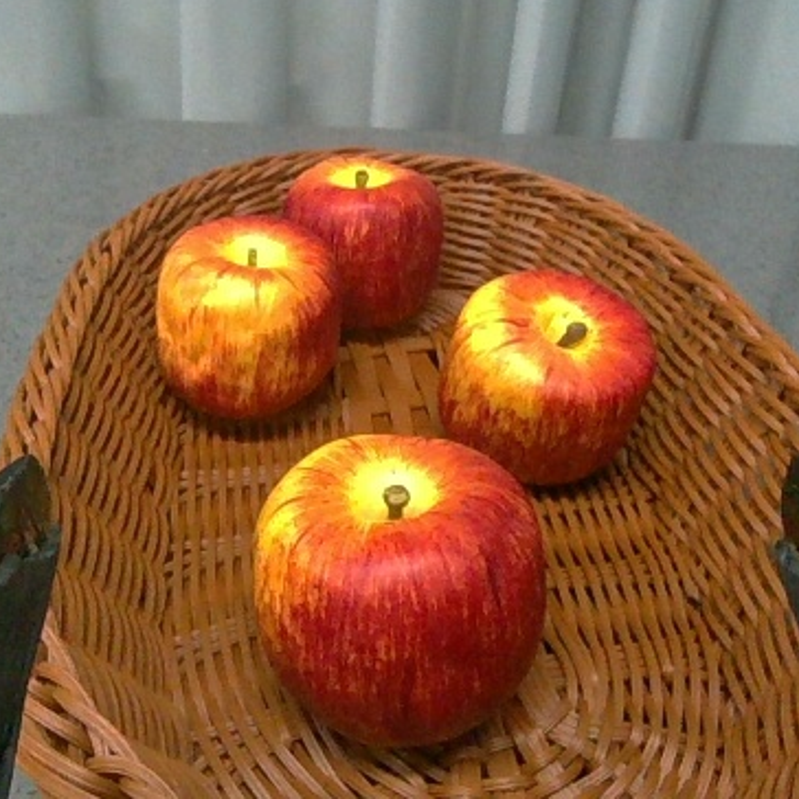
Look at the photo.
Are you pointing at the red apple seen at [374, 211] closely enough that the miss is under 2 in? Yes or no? no
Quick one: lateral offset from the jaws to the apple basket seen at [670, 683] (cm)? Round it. Around 9 cm right.
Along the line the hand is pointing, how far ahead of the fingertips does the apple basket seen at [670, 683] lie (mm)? Around 73 mm to go.
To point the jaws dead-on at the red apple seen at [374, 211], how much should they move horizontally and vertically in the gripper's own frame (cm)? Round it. You'd move 1 cm right and 8 cm down.
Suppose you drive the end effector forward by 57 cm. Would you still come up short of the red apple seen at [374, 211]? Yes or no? no
